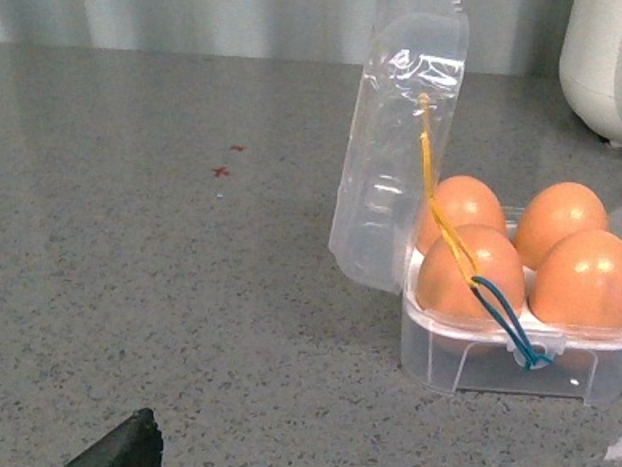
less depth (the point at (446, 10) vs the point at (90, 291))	the point at (446, 10)
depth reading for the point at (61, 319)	291 millimetres
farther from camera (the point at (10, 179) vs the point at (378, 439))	the point at (10, 179)
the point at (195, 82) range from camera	671 millimetres
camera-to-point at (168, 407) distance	239 millimetres
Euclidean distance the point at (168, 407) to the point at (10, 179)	260 millimetres
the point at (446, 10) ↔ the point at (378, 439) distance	148 millimetres
